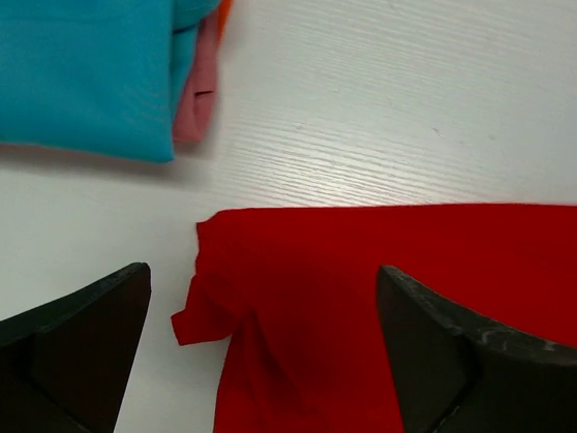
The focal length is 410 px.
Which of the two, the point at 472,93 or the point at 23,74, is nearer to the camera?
the point at 23,74

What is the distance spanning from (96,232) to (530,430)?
28.3 cm

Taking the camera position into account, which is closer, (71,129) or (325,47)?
(71,129)

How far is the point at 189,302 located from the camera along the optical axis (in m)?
0.274

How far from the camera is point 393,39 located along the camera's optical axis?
281 millimetres

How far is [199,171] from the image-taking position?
11.14 inches

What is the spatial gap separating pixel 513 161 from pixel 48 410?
289 mm

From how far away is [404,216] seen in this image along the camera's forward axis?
10.79 inches

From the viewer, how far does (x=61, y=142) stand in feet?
0.667

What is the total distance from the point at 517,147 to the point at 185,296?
0.246 meters

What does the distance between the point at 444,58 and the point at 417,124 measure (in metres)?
0.049

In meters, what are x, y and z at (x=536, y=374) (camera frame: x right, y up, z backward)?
(0.035, -0.022, -0.057)

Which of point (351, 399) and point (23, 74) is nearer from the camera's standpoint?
point (23, 74)

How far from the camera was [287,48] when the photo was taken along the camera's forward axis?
0.932 feet

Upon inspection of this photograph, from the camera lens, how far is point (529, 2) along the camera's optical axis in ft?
0.914

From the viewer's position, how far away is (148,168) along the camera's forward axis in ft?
0.933

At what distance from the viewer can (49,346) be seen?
84 mm

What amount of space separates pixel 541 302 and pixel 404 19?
21.0cm

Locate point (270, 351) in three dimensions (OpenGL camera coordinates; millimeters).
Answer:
(-12, -90, -268)

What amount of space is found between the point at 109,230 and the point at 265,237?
0.113 meters

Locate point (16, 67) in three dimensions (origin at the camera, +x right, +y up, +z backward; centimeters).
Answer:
(-13.2, 7.2, -19.3)
